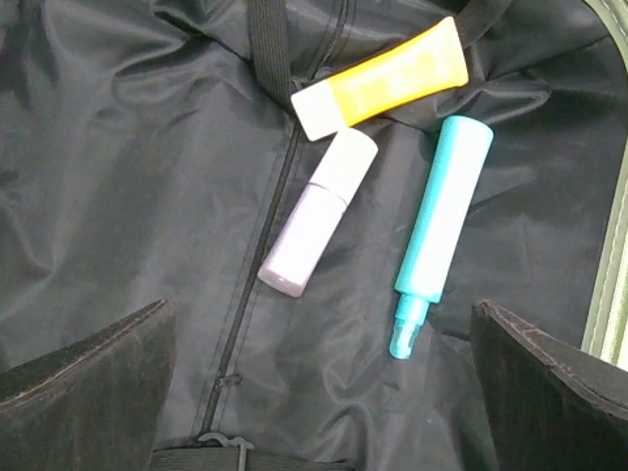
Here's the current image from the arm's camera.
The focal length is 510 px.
Distance from camera to point 213,459: does it exceed 60 cm? Reply YES or NO.

NO

which one closer to camera, point 24,407 or point 382,351? Answer in a sentence.

Checking point 24,407 against point 382,351, the one with less depth is point 24,407.

How far away does point 552,202 sit from the point where this was shot? Answer in a sentence.

Point 552,202 sits 36.5 cm from the camera.

Estimate how far from the lens point 172,191 is. Answer in a sentence.

Seen from the camera, point 172,191 lies at a depth of 32.8 cm.

Give an estimate of the distance between point 213,459 and point 552,202. Answer in a sentence.

Point 213,459 and point 552,202 sit about 29.2 cm from each other.

